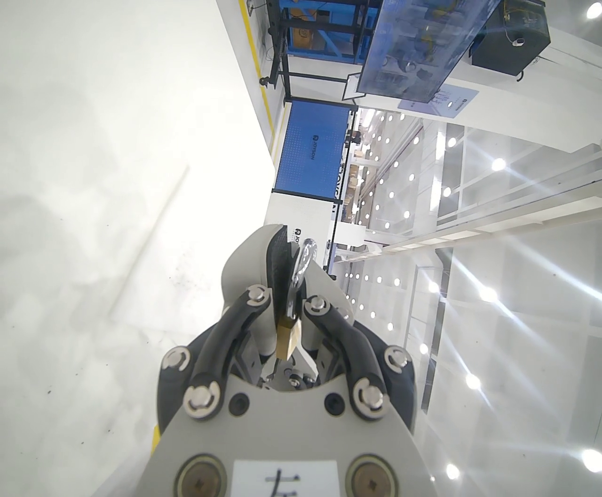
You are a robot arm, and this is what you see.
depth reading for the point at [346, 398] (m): 0.06
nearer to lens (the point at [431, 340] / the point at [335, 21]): point at [335, 21]
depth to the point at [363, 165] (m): 5.57
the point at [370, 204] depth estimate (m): 6.13
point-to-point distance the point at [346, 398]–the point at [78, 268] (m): 0.22
